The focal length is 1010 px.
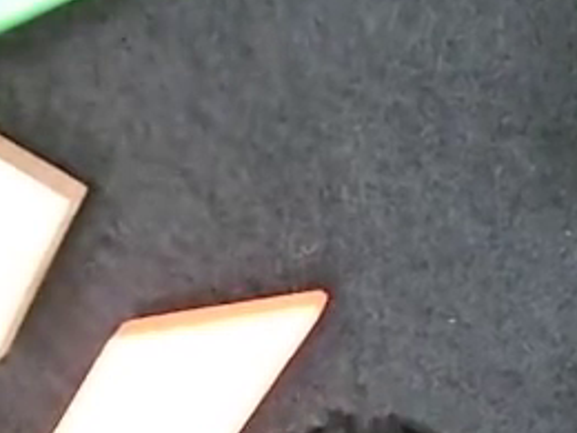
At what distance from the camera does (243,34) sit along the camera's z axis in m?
0.15

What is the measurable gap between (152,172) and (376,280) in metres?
0.04

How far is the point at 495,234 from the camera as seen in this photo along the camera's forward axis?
0.16 m

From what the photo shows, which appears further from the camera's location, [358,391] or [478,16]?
[358,391]

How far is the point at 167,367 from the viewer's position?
6.51 inches

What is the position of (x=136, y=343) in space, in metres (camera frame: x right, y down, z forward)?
(-0.024, 0.020, 0.165)

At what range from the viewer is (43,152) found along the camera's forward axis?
0.16 metres

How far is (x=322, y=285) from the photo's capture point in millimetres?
164

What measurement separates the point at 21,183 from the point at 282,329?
44mm

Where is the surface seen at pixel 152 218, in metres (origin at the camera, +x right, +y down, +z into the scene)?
(-0.021, 0.001, 0.165)

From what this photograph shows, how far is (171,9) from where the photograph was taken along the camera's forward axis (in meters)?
0.15

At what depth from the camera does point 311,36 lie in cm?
15.1

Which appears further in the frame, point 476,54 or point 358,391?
point 358,391

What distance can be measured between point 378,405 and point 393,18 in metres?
0.07

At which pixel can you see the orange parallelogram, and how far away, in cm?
(163, 400), 16.8 cm

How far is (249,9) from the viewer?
0.15 metres

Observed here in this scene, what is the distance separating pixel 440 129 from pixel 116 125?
0.162ft
